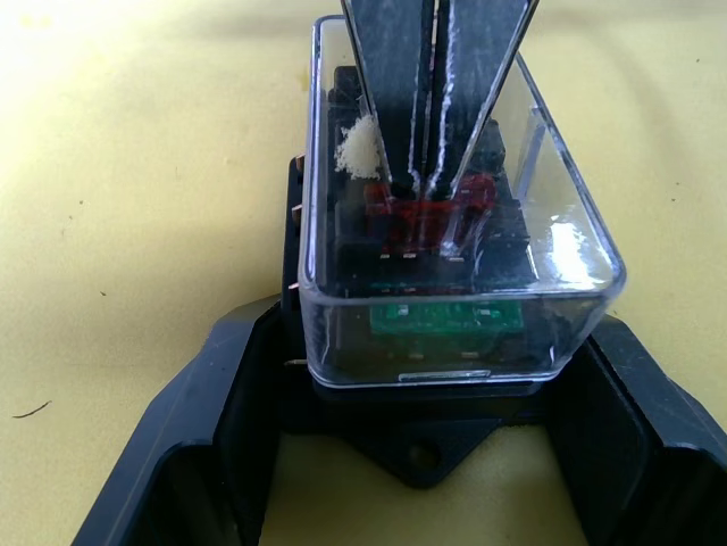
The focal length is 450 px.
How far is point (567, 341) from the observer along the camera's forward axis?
0.207 ft

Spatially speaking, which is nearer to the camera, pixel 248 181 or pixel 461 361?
pixel 461 361

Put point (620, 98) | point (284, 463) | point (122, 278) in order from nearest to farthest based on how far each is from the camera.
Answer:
point (284, 463) → point (122, 278) → point (620, 98)

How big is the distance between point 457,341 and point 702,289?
0.249ft

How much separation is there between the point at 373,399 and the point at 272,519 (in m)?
0.031

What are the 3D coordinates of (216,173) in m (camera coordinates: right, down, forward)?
(-0.042, -0.028, 0.126)

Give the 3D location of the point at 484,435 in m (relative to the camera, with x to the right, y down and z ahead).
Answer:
(0.020, 0.027, 0.075)

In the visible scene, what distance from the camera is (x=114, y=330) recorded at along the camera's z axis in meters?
0.099

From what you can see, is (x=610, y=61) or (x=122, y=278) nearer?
(x=122, y=278)

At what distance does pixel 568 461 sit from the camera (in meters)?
0.073

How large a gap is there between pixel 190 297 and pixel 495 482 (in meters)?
0.075

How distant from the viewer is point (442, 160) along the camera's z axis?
60mm

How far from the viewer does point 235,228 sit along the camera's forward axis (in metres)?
0.113

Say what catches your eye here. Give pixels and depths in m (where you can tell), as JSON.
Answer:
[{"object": "fuse box", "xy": [423, 452], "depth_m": 0.075}, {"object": "clear cover", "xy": [568, 243]}, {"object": "red fuse", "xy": [392, 209]}, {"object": "green fuse", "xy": [449, 320]}]

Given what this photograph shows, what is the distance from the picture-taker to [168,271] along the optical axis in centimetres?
10.7

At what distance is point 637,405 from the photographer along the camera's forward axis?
0.060m

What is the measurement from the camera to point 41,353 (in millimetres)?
98
